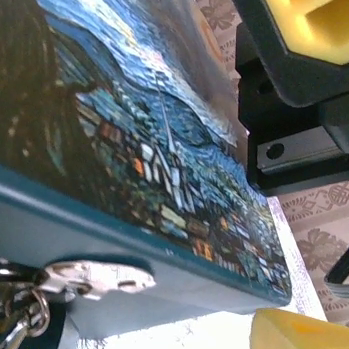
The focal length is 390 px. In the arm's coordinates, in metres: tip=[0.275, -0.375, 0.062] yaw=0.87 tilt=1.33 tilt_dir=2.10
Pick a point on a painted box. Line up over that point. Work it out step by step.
Painted box: at (100, 114)
Going straight down, the gripper lands at: (130, 327)
Gap right in the image ≈ -0.046 m
Gap up in the image ≈ 0.015 m
Image right, in the arm's axes = (cos(yaw), sin(yaw)) = (cos(0.87), sin(0.87)) = (0.645, 0.764)
Image up, in the arm's axes = (-sin(yaw), cos(yaw)) = (-0.764, 0.645)
Move = gap right × image right + gap up × image up = -0.046 × (0.645, 0.764) + 0.015 × (-0.764, 0.645) = (-0.041, -0.025) m
Target = tip + move = (0.275, -0.375) + (-0.041, -0.025) = (0.234, -0.400) m
Distance to move = √((-0.041)² + (-0.025)²) = 0.048 m
Already lined up (within 0.02 m)? 0.048 ≥ 0.02, so no
